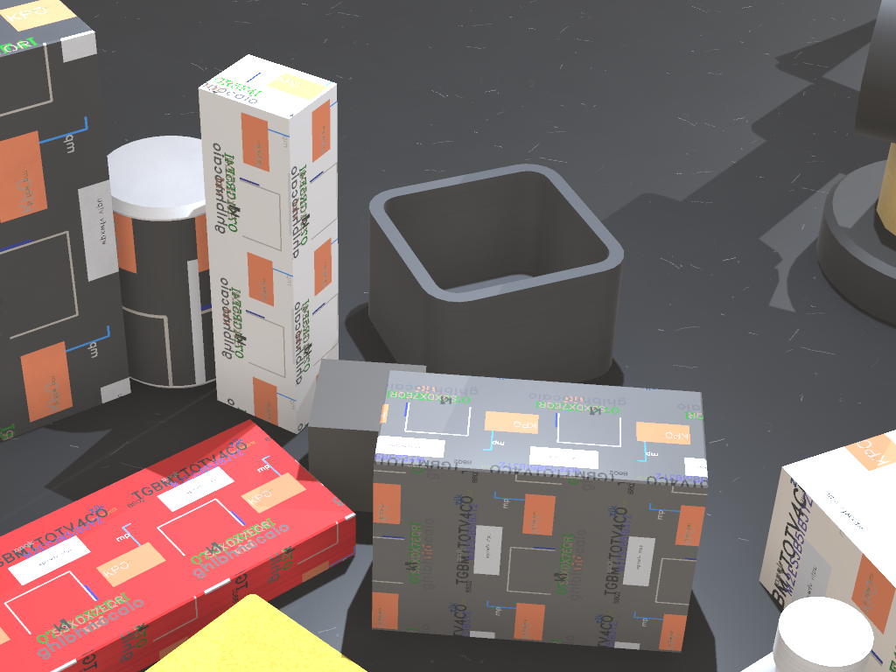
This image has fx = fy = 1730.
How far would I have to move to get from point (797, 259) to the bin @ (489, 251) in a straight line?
About 18 cm
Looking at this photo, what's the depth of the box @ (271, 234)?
About 79 cm
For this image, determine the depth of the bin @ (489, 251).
About 96 cm
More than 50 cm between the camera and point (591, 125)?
Yes
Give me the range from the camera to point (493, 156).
About 107 cm
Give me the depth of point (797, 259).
About 100 cm
